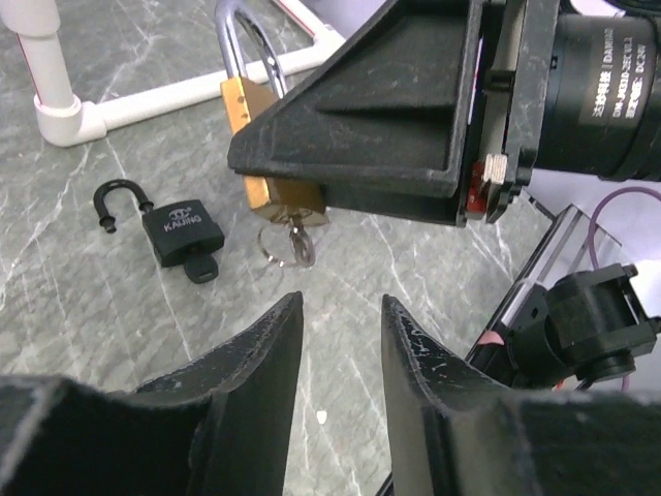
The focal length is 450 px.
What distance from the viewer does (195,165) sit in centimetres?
46.2

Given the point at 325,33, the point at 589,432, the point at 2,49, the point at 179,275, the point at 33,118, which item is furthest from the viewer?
the point at 325,33

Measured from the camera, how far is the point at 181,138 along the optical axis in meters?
0.474

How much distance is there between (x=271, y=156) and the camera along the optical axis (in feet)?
0.497

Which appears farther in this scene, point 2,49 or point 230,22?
point 2,49

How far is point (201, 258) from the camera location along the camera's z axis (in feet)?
1.276

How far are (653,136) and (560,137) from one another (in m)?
0.029

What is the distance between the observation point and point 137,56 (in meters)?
0.516

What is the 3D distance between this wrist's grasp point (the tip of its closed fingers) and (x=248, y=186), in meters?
0.053

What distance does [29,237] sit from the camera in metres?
0.374

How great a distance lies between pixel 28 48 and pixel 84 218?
13.4 centimetres

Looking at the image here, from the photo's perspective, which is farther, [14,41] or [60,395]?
[14,41]

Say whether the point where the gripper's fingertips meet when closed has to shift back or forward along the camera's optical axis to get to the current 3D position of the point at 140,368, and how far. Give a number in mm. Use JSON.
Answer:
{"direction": "forward", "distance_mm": 198}

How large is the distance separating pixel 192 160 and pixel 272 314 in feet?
1.243

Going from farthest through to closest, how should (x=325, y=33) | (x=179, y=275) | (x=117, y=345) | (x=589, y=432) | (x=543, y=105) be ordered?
1. (x=325, y=33)
2. (x=179, y=275)
3. (x=117, y=345)
4. (x=543, y=105)
5. (x=589, y=432)

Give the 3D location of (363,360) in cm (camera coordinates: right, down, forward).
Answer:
(3.0, 10.3, 40.7)

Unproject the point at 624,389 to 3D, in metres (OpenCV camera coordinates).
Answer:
(0.334, 0.160, 0.481)

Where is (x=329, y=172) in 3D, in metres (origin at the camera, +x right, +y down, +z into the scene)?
(0.000, -0.024, 0.142)

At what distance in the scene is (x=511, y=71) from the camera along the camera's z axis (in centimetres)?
14.5

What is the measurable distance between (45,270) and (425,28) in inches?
13.80

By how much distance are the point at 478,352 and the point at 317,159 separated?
363mm

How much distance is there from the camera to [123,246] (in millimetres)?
394

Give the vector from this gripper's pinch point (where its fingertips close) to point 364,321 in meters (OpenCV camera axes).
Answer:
(0.029, 0.053, 0.279)

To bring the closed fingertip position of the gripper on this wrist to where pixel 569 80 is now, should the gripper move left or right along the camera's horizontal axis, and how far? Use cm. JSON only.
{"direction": "right", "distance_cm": 7.4}

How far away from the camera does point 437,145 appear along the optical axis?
0.443 ft

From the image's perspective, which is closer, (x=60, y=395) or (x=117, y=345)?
(x=60, y=395)
